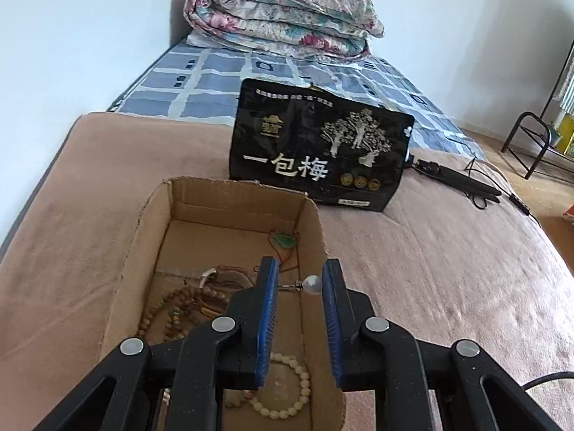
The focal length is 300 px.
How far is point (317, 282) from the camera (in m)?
0.121
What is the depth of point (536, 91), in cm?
172.1
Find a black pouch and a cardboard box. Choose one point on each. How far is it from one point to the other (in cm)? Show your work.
Black pouch: pixel (327, 146), depth ≈ 38.7 cm
Cardboard box: pixel (198, 224), depth ≈ 33.7 cm
Offset across the image ≈ 18.4 cm
Depth offset = 38.7 − 33.7 = 5.0 cm
Distance = √(offset across the image² + depth offset²) = √(18.4² + 5.0²) = 19.1 cm
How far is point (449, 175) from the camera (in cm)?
54.5
